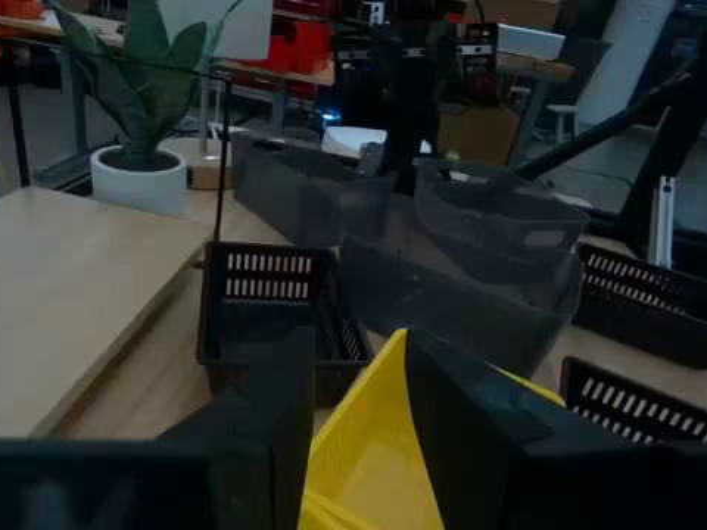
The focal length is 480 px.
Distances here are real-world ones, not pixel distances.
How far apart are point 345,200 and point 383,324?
6.28 inches

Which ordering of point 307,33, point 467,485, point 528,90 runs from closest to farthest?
point 467,485 → point 307,33 → point 528,90

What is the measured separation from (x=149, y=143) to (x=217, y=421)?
485 mm

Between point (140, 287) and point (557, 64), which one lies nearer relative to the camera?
point (140, 287)

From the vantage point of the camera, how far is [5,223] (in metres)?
0.41

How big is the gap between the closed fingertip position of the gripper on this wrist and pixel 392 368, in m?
0.23

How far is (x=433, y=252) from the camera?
1.464 feet

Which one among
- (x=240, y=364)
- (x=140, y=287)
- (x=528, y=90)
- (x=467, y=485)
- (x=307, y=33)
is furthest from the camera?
(x=528, y=90)

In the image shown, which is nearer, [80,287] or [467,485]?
[467,485]

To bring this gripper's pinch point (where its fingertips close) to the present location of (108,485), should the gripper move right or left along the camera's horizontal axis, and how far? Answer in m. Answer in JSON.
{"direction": "left", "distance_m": 0.020}

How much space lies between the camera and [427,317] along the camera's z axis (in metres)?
0.41

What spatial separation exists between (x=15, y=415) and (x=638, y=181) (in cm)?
83.0

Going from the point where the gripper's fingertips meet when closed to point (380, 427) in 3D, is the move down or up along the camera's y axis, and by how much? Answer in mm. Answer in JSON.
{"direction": "down", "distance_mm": 93}

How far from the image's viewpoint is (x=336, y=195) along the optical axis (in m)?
0.52

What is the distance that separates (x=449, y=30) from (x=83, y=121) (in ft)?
10.98

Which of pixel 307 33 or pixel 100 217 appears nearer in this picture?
pixel 100 217

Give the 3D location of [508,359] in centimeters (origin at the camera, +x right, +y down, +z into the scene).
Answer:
(12.3, 7.6, 38.8)

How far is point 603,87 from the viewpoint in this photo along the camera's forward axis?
4.11 meters

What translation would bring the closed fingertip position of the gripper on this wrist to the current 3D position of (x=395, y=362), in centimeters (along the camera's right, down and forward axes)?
(2.5, 4.8, 22.4)

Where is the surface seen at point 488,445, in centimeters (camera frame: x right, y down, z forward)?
(1.9, 2.5, 6.8)

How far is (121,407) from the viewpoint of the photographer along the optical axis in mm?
303

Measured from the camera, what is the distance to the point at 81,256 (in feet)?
1.26

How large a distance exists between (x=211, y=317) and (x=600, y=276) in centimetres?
49.8

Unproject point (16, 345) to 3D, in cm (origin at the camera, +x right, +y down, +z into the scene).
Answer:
(-21.5, 5.1, 28.8)

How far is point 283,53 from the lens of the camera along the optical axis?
7.188 ft

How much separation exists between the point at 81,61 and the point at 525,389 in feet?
1.66

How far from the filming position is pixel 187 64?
1.400 ft
